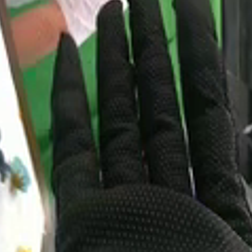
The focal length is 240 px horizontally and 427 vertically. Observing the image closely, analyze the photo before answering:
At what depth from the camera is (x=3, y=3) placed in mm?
435

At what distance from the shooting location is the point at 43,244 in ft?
1.663

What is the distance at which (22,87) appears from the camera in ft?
1.589

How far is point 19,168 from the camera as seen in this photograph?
0.391 m

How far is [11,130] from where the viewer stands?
16.06 inches

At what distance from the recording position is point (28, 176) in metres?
0.403

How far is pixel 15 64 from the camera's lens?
465mm

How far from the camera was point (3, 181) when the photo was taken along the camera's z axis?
330 millimetres

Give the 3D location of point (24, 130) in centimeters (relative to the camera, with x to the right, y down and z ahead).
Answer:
(-19.4, 0.4, 47.0)

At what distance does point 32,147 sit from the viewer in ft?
1.688

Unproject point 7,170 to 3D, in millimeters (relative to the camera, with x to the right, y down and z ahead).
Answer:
(-157, 33, 330)
